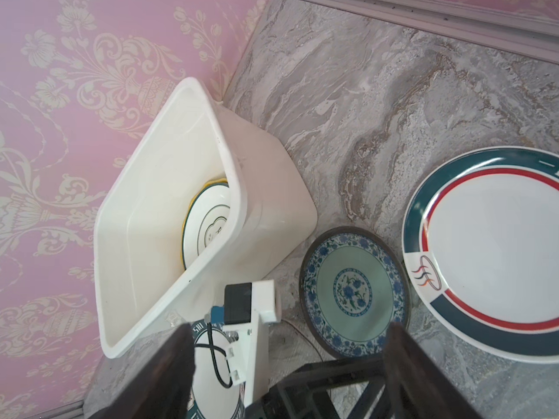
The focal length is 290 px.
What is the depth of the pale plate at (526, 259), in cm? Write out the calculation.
Actual size: about 17.7 cm
Opposite edges: (493, 353), (558, 155)
Apparent size = sqrt((558 - 493)^2 + (353 - 155)^2) = 208 px
Depth = focal length * actual size / apparent size = 290 * 17.7 / 208 = 24.7 cm
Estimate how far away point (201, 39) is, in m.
0.579
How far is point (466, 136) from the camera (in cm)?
32.7
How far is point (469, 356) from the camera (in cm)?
29.2
